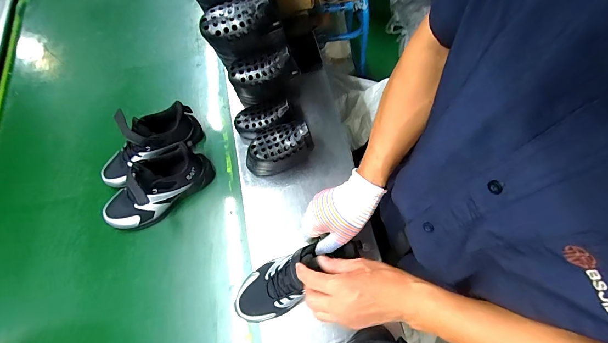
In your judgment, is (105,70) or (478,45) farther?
(105,70)

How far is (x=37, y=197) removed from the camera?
2.100ft

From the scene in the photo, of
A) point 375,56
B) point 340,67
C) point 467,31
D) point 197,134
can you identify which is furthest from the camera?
point 375,56

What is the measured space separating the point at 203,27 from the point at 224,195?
0.324 m

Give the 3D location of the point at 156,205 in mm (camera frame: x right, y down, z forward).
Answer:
(-288, 66, 595)

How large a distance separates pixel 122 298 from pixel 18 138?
1.501ft

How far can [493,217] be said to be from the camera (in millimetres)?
254

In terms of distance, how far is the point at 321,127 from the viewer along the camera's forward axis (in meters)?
0.677

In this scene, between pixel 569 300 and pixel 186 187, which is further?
pixel 186 187

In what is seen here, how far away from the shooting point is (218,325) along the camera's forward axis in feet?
1.798

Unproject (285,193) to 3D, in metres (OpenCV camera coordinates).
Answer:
(-0.038, 0.045, 0.614)

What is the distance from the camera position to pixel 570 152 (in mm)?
187

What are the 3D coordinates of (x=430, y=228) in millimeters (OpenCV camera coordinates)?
(141, 64, 340)

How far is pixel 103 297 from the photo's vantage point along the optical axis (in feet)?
1.892

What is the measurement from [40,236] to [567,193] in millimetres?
820

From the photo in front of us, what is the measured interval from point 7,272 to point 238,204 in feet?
1.488

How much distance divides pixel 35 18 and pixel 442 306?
4.283 ft

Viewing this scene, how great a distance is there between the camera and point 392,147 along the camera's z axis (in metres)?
0.413

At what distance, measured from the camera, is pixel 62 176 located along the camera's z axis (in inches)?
26.06

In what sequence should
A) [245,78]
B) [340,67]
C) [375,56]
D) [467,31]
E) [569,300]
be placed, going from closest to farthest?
[569,300]
[467,31]
[245,78]
[340,67]
[375,56]

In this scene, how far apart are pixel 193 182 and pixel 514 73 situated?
560 millimetres

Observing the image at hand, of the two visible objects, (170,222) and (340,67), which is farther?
(340,67)

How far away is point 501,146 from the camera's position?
227 millimetres
